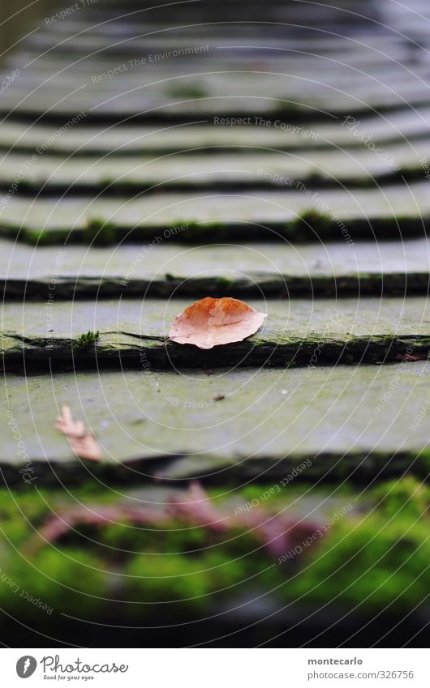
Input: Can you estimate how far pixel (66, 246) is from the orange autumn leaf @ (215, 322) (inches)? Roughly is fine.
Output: 6in
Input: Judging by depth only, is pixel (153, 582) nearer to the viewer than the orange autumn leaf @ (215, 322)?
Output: yes
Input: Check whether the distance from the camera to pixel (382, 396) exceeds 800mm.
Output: no
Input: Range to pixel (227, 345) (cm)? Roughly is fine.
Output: 56cm
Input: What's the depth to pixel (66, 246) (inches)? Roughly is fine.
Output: 27in
